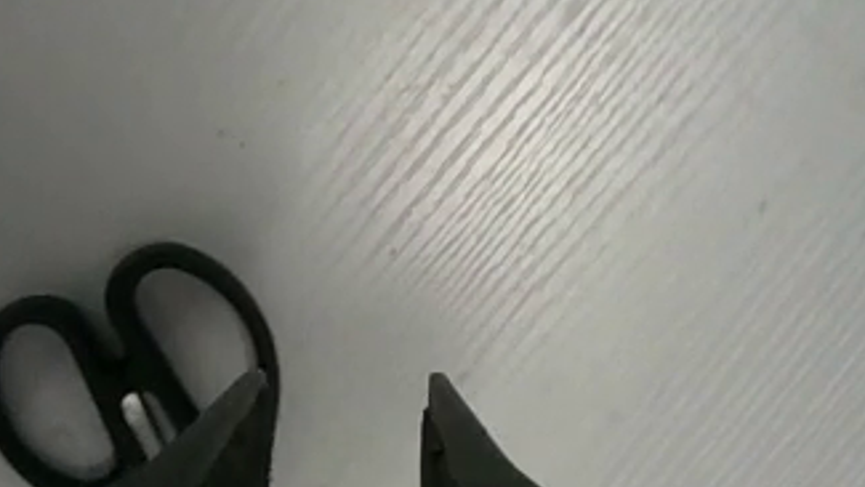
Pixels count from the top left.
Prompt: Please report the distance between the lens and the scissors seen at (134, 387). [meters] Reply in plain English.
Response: Relative to the camera, the scissors seen at (134, 387) sits at a depth of 0.226m.

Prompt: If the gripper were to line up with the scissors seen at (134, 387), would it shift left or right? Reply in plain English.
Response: Measured against the claw, the scissors seen at (134, 387) lies left.

